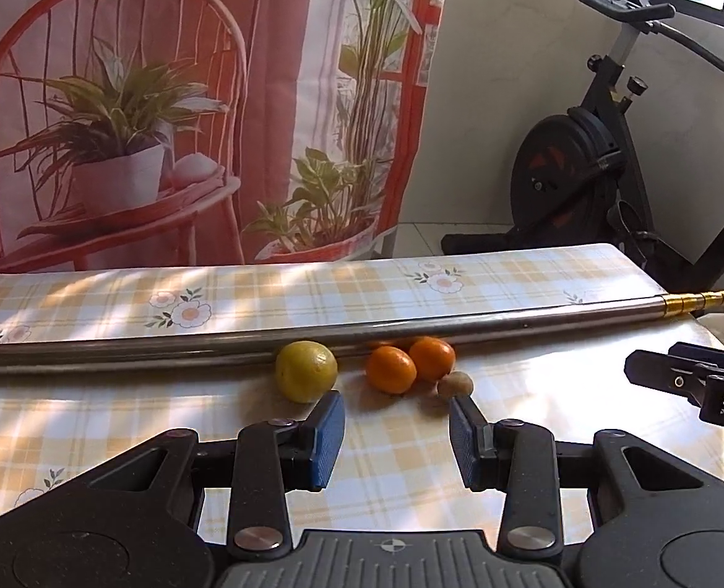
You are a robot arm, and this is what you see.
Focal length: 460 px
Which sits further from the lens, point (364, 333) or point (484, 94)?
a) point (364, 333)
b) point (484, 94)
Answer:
b) point (484, 94)
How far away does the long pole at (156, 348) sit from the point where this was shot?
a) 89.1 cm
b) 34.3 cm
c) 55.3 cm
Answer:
b) 34.3 cm
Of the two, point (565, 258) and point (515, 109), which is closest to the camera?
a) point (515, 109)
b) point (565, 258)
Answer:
b) point (565, 258)
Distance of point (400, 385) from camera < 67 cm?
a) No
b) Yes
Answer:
b) Yes
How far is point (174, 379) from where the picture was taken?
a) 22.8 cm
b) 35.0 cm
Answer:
b) 35.0 cm
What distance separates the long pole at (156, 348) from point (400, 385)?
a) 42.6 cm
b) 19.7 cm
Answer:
b) 19.7 cm
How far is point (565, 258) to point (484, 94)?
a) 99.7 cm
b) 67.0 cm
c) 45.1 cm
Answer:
a) 99.7 cm
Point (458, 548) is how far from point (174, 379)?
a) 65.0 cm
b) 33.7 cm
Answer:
b) 33.7 cm
